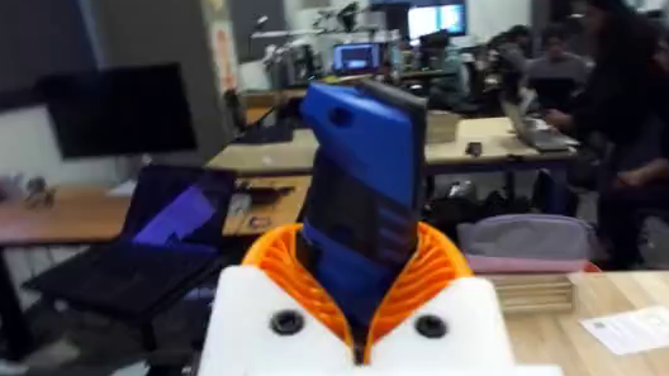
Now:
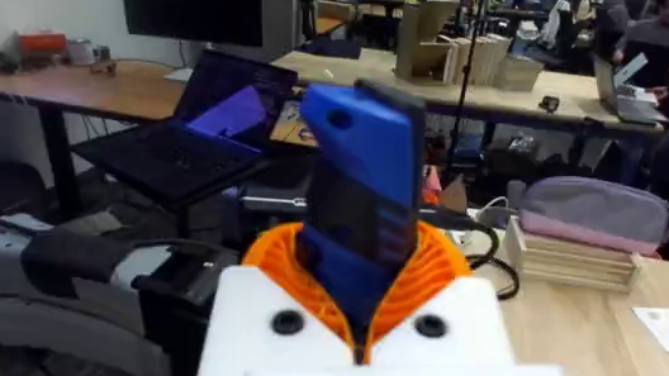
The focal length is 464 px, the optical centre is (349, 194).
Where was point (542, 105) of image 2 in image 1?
[468, 151]
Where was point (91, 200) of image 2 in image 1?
[43, 334]
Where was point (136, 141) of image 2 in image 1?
[86, 264]
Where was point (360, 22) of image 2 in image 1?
[288, 105]
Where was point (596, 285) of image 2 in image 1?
[544, 309]
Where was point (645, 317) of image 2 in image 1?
[592, 328]
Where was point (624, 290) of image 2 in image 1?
[569, 308]
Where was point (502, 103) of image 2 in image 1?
[433, 155]
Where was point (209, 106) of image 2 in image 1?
[157, 217]
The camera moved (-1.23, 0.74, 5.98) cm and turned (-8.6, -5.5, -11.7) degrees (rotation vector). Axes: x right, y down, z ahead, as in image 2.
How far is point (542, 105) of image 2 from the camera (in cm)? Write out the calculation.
Match in image 1: (468, 151)
Lens distortion: small
Without the rotation = (468, 151) rotated by (8.6, 5.5, 11.7) degrees = (534, 109)
Parallax in x = 534 − 542 = -8 px, too small to triangulate
Depth by eye ≈ 216.1 cm
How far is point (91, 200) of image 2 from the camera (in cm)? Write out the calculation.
Match in image 1: (43, 334)
Lens distortion: small
Without the rotation = (43, 334) rotated by (8.6, 5.5, 11.7) degrees = (96, 201)
Parallax in x = 96 − 91 = 5 px, too small to triangulate
Depth by eye ≈ 226.8 cm
